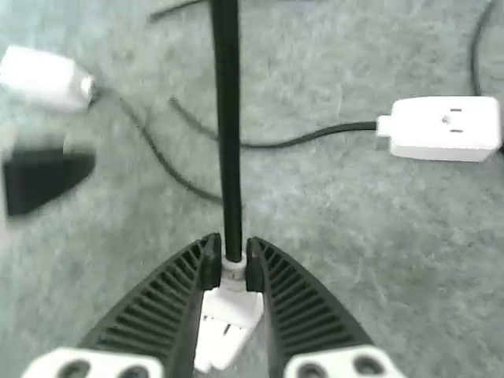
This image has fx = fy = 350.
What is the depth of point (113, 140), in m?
0.232
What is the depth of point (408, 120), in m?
0.186
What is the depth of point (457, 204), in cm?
18.7
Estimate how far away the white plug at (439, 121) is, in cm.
18.3
